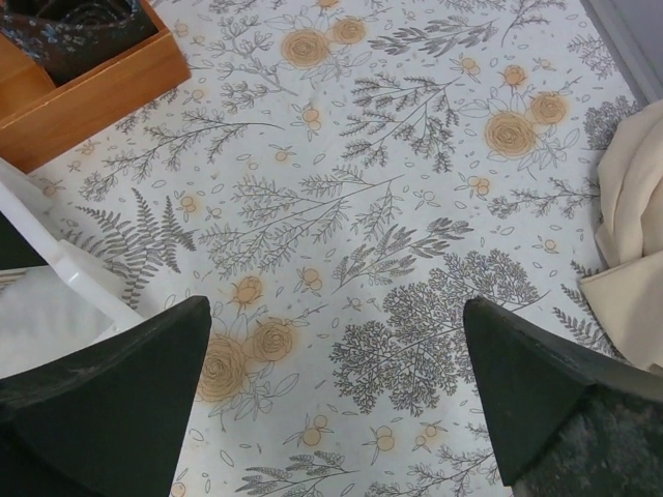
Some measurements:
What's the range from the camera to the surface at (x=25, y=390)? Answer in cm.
7.2 cm
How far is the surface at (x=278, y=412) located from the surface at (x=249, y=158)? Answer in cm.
18.6 cm
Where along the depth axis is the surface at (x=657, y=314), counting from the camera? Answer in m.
0.265 m
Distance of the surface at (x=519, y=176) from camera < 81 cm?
yes
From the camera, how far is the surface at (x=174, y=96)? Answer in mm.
363 mm
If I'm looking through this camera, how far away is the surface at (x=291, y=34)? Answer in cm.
37.9 cm
